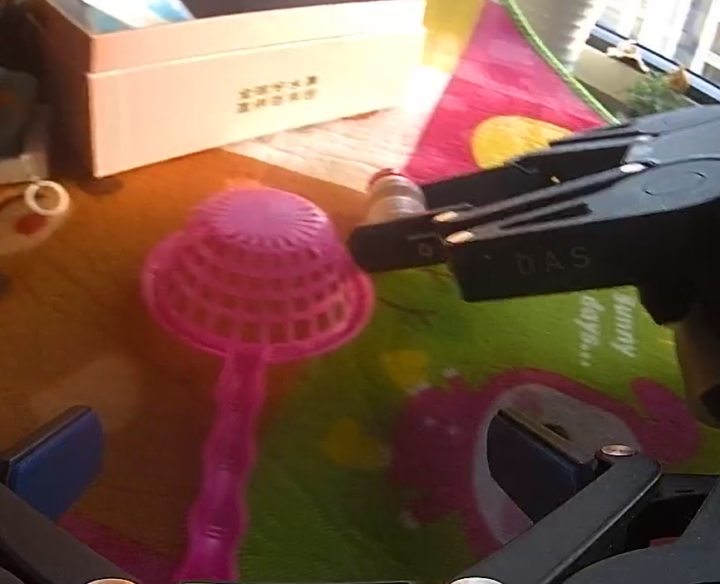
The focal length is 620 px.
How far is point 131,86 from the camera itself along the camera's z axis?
0.245 m

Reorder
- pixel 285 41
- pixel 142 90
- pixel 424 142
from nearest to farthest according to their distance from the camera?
pixel 142 90
pixel 285 41
pixel 424 142

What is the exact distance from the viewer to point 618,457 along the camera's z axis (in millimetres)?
99

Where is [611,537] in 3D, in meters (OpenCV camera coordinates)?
(0.036, 0.035, 0.078)

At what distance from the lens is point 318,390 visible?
0.657 feet

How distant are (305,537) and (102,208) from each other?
0.164 m

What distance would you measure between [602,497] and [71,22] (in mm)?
263

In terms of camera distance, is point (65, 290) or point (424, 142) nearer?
point (65, 290)

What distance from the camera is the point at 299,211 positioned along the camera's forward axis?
0.216 meters

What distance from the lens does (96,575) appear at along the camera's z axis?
0.064m

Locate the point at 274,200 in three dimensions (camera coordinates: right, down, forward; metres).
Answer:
(-0.030, -0.032, 0.216)

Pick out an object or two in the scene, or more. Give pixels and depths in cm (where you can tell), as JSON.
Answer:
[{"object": "potted plant", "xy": [558, 6], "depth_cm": 160.5}, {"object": "bottle", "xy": [392, 197]}, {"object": "pink strainer", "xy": [256, 274], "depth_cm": 19.6}]

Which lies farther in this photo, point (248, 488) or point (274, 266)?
point (274, 266)

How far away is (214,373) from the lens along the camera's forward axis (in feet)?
0.644

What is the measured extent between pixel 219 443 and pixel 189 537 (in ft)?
0.107

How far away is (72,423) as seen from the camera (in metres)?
0.117

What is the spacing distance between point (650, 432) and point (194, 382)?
0.536 feet

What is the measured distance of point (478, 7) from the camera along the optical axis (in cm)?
55.3
